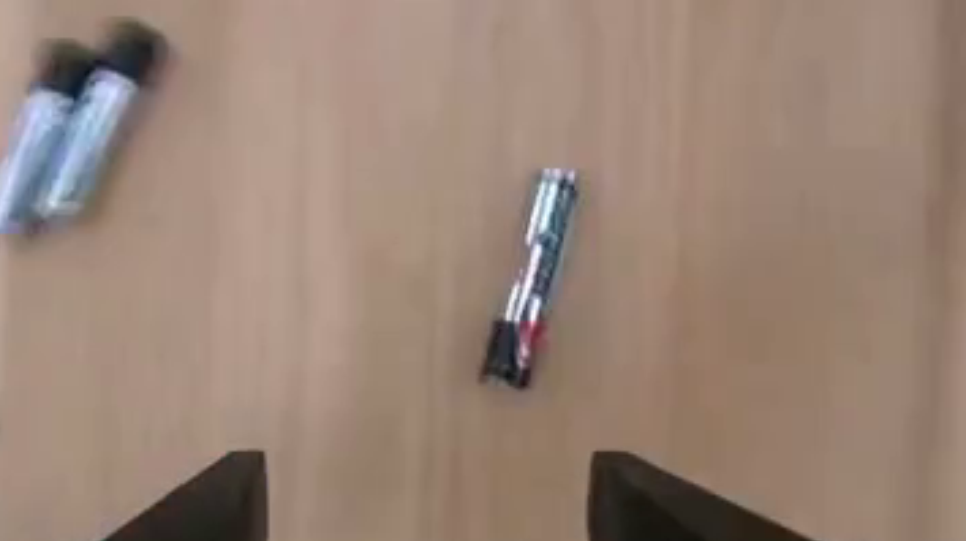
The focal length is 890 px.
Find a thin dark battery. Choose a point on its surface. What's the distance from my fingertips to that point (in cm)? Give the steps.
Where the fingertips would meet: pixel (445, 494), depth ≈ 11.0 cm
Thin dark battery: pixel (526, 281), depth ≈ 17.4 cm
Ahead = object depth - fingertip depth = 17.4 - 11.0 = 6.4 cm
Right of the fingertips ≈ 2.2 cm
Down from the fingertips ≈ -3.1 cm
Straight-line distance = √(ahead² + right² + down²) = √(6.4² + 2.2² + (-3.1)²) = 7.4 cm
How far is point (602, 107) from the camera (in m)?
0.179
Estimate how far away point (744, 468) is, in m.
0.174
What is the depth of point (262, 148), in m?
0.187
